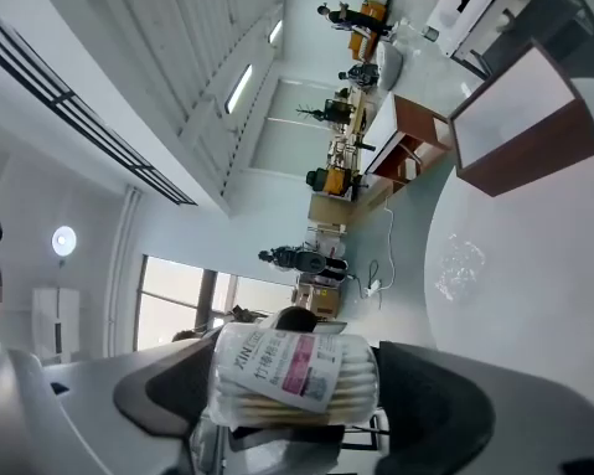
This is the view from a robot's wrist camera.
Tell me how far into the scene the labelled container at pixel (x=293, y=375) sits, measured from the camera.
~0.06 m
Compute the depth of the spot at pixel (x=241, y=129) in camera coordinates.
~4.21 m
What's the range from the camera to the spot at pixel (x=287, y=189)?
~4.21 m
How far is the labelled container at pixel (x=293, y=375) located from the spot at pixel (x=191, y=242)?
~4.42 m
